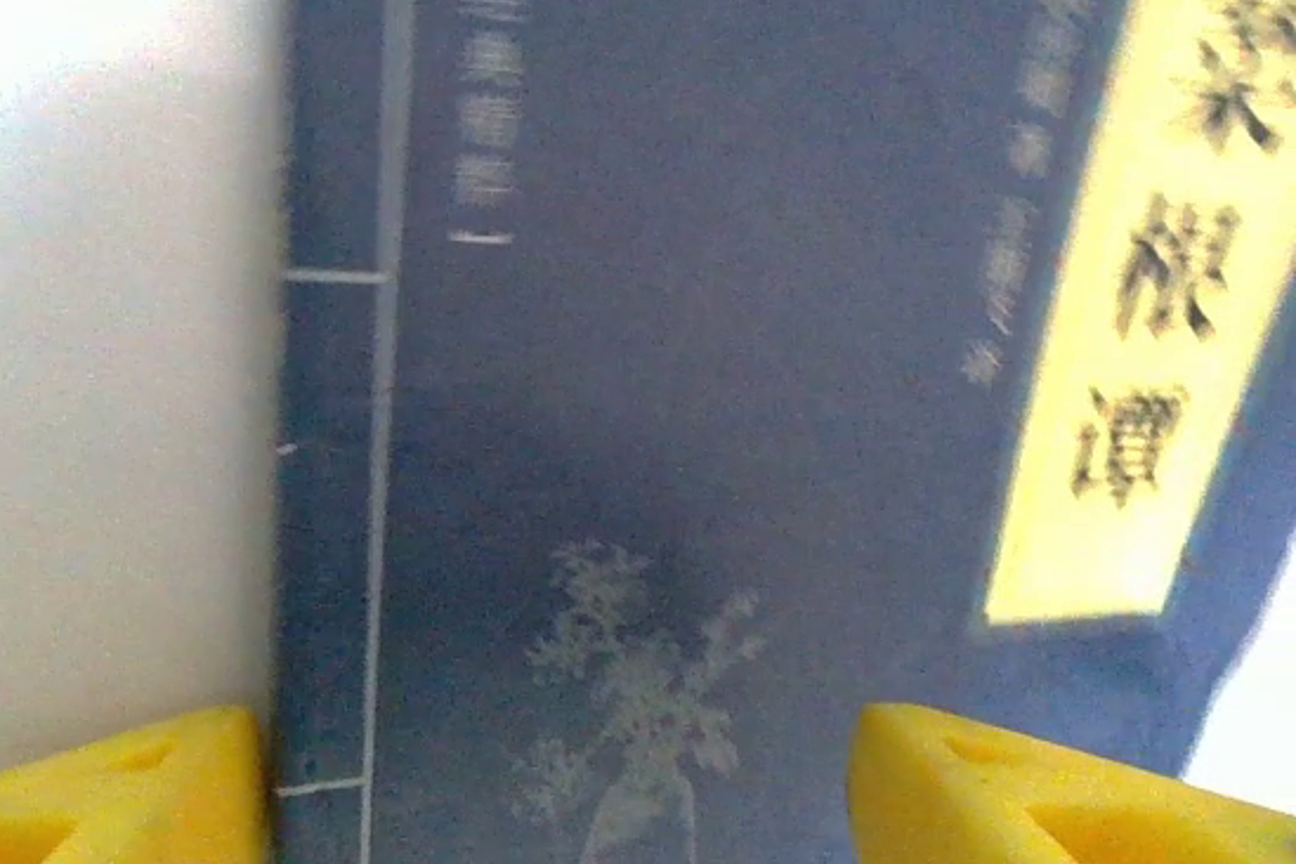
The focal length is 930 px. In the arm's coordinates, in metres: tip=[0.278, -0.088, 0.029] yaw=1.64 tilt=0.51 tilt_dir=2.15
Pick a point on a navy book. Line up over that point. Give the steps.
Navy book: at (681, 433)
Going straight down, the gripper lands at: (552, 749)
Gap right in the image ≈ 0.012 m
Gap up in the image ≈ 0.032 m
Image right, in the arm's axes = (cos(yaw), sin(yaw)) = (cos(1.64), sin(1.64)) = (-0.069, 0.998)
Image up, in the arm's axes = (-sin(yaw), cos(yaw)) = (-0.998, -0.069)
Move = gap right · image right + gap up · image up = 0.012 · (-0.069, 0.998) + 0.032 · (-0.998, -0.069) = (-0.033, 0.010) m
Target = tip + move = (0.278, -0.088) + (-0.033, 0.010) = (0.245, -0.078) m
Length of the move = √((-0.033)² + 0.010²) = 0.034 m
Lined up before moving (within 0.02 m)? 0.034 ≥ 0.02, so no
